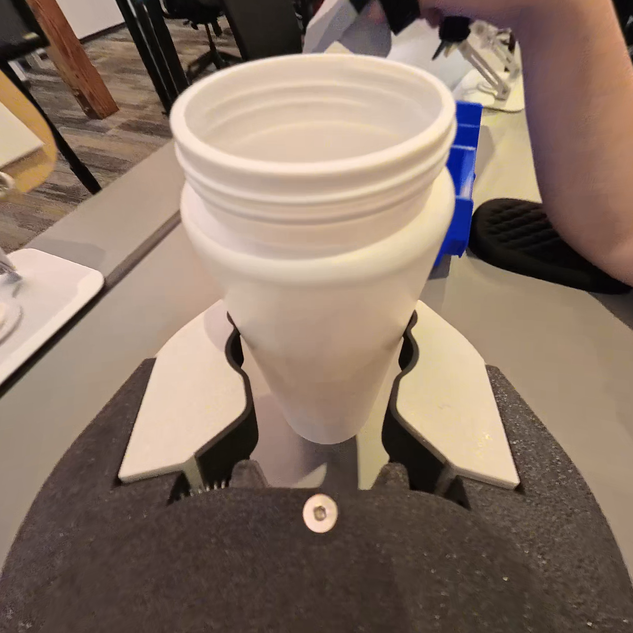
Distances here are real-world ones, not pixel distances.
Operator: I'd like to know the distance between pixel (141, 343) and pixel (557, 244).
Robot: About 48.7 cm apart.
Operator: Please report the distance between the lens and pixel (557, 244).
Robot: It's roughly 32.7 cm from the lens.
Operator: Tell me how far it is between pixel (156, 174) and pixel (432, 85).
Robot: My estimate is 55.9 cm.
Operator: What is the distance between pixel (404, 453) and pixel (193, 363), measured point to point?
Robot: It's about 6.5 cm.
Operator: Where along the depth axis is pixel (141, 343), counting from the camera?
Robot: I'd say 30.6 cm.
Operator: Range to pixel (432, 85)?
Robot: 6.1 cm, roughly.
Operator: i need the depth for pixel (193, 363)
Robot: Around 8.7 cm.
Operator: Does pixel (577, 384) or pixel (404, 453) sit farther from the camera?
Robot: Pixel (577, 384) is more distant.
